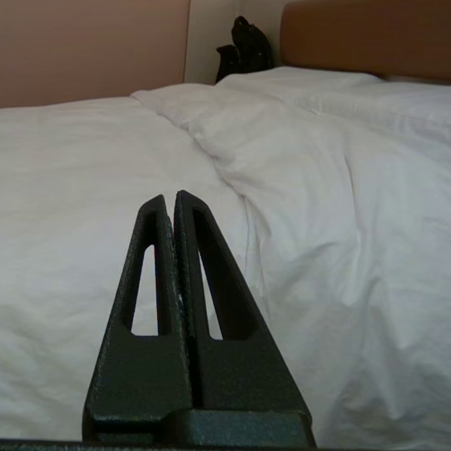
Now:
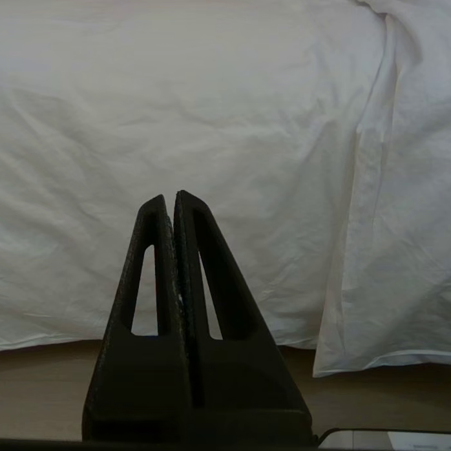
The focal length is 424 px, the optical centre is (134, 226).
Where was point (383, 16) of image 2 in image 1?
[243, 197]
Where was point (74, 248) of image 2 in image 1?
[37, 431]
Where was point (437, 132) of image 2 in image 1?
[296, 282]
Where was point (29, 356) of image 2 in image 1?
out of view
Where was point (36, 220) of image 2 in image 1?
out of view
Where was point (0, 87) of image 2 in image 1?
out of view
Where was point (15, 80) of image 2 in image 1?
out of view
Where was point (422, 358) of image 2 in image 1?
out of view
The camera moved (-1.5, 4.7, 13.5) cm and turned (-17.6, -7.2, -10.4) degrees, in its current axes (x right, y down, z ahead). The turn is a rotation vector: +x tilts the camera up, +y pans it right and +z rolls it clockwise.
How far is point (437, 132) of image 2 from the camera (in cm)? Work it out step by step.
Same point in image 1: (296, 282)
Lens distortion: small
Without the rotation = (296, 282) rotated by (17.6, 7.2, 10.4) degrees = (358, 186)
Parallax in x = 358 - 437 = -79 px
Pixels from centre = 358 - 134 = 224 px
Depth = (focal length * move right - pixels from centre * move ahead) / parallax = (424 * (-1.5) - 224 * 13.5) / (-79) = (-636 - 3024) / (-79) = -3660 / (-79) = 46.3 cm
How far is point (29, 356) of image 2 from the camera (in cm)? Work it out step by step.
Same point in image 1: out of view, so can't triangulate
Depth ~ 84.3 cm
